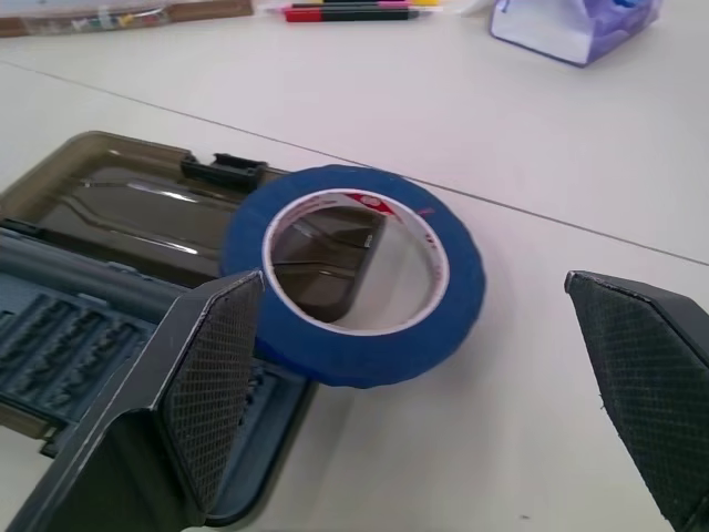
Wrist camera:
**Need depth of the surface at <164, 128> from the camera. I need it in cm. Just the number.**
31.3

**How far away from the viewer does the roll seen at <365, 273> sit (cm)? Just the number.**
21.6

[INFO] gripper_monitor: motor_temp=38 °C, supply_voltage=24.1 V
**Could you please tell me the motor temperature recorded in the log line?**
The motor temperature recorded is 38 °C.

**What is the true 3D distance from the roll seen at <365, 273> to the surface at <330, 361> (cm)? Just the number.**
6.4

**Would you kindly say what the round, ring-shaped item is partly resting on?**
An open plastic case

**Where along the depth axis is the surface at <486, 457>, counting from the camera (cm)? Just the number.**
15.9

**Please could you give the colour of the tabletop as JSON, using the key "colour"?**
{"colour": "white"}

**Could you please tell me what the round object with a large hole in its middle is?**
A roll of tape

